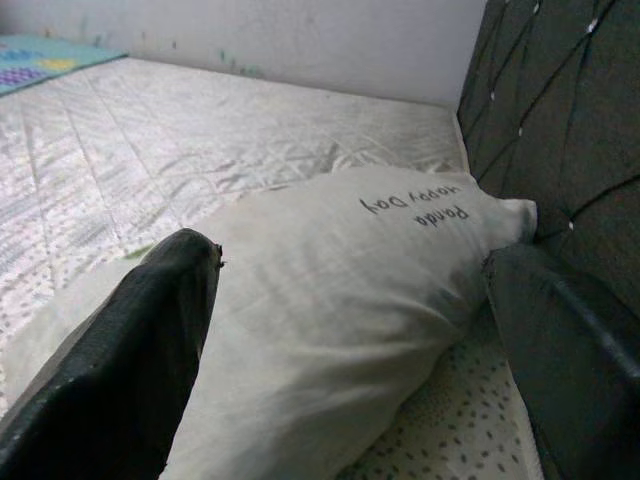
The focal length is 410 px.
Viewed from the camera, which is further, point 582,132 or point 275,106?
point 275,106

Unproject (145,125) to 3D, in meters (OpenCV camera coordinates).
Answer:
(-0.431, -0.269, 1.007)

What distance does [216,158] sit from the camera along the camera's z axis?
35.35 inches

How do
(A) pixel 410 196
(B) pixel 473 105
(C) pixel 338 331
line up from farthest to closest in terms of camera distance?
(B) pixel 473 105, (A) pixel 410 196, (C) pixel 338 331

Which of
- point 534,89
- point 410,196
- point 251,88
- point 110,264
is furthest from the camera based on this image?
point 251,88

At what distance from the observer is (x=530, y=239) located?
0.534 metres

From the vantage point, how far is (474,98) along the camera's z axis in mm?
1077

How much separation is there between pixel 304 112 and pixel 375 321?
94.4cm

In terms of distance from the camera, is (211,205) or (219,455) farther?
(211,205)

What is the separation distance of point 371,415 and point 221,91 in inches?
46.09

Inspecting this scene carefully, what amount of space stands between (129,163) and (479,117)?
31.49 inches

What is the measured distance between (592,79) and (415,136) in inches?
25.34

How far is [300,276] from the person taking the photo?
0.368 m

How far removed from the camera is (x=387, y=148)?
3.393 feet

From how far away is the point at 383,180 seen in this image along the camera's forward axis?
0.540 meters

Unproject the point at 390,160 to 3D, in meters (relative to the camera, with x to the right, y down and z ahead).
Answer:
(0.168, -0.178, 0.981)

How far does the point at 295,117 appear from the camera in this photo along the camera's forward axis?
1155 millimetres

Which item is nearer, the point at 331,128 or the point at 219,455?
the point at 219,455

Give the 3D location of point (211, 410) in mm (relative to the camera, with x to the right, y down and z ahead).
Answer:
(-73, 117, 272)

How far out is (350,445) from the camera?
1.033 feet

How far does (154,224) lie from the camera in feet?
2.226

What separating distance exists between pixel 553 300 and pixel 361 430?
0.938 ft

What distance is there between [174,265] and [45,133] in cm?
105.8
